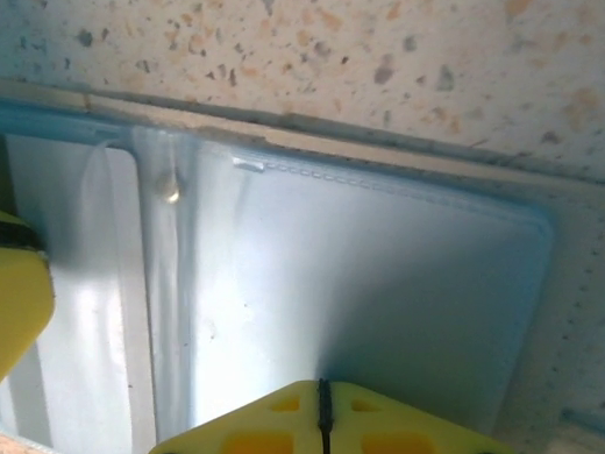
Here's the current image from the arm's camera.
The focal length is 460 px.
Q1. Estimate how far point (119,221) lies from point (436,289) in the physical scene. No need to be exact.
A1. Straight line: 7 centimetres.

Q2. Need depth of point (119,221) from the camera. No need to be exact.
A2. It's about 10 centimetres away.

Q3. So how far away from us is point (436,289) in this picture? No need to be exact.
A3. The depth is 8 centimetres.

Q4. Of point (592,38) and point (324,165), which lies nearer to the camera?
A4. I'd say point (592,38).

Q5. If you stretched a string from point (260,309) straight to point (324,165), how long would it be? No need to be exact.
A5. Just about 3 centimetres.

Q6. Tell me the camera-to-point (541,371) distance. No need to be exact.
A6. It's 8 centimetres away.

